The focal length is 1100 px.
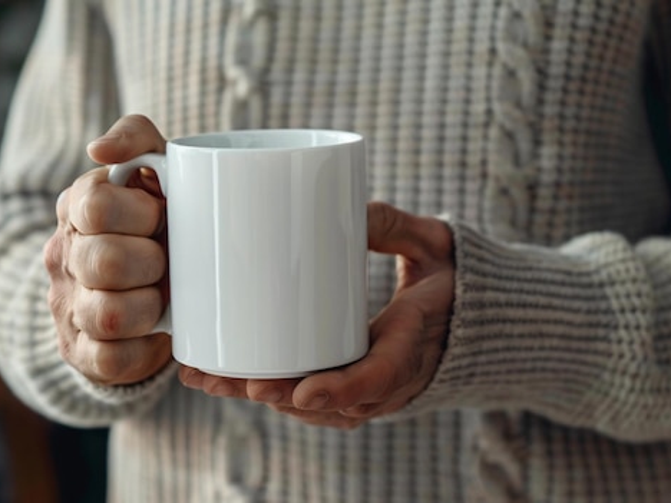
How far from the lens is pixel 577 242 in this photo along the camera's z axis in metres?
0.68

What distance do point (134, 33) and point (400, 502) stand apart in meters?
0.38

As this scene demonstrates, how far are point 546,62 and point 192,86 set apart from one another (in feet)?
0.78

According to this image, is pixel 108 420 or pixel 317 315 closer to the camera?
pixel 317 315

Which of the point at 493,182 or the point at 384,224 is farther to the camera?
the point at 493,182

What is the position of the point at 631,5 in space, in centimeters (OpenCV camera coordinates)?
(19, -16, 72)

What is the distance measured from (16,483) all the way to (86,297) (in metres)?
1.55

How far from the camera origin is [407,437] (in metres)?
0.75

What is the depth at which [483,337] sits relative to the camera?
60cm

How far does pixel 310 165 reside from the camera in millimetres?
468

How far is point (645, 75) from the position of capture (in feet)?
2.64

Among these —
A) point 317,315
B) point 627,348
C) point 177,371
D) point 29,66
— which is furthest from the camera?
point 29,66

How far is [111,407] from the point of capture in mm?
722

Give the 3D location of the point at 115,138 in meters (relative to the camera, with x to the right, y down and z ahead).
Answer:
(-0.10, -0.05, 0.50)

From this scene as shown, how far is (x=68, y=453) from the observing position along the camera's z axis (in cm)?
200

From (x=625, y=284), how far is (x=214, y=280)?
29cm

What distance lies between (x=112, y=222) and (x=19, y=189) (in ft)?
1.02

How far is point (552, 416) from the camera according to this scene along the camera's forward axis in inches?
27.1

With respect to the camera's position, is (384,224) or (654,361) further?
(654,361)

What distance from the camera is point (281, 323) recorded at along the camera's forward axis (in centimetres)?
49

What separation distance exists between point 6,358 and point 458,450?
32 cm

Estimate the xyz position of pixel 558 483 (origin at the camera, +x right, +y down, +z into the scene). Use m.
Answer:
(0.15, 0.16, 0.74)

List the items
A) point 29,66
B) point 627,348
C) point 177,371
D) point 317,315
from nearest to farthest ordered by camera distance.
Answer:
point 317,315 < point 627,348 < point 177,371 < point 29,66
